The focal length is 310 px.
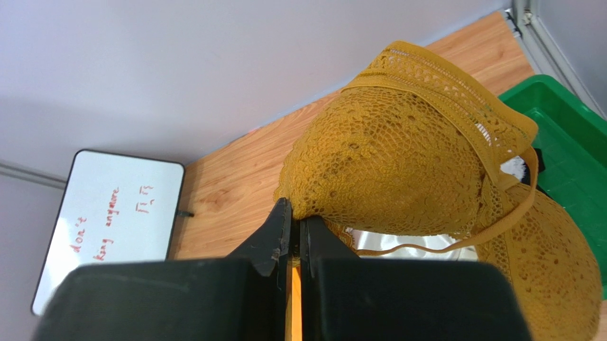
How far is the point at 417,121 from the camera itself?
122 millimetres

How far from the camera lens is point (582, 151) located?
0.380m

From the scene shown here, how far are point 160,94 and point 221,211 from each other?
0.297m

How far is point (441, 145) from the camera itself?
125mm

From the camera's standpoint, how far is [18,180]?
840 mm

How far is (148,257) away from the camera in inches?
29.79

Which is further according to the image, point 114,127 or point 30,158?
point 30,158

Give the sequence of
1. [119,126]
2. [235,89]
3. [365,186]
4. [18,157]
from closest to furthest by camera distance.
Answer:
[365,186] < [235,89] < [119,126] < [18,157]

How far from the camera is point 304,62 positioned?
590 millimetres

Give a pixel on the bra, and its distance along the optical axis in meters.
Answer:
(400, 164), 0.118 meters

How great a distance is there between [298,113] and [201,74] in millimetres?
222

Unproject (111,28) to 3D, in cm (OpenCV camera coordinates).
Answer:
(-30.9, -23.2, 49.8)

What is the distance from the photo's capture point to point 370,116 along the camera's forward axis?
119mm

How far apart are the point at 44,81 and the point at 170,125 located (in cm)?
24.2

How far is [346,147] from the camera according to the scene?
0.379ft

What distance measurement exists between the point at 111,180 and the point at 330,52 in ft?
2.085

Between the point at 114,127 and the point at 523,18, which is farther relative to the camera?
the point at 114,127

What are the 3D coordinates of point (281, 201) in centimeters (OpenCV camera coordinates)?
(-0.7, 1.3, 13.0)
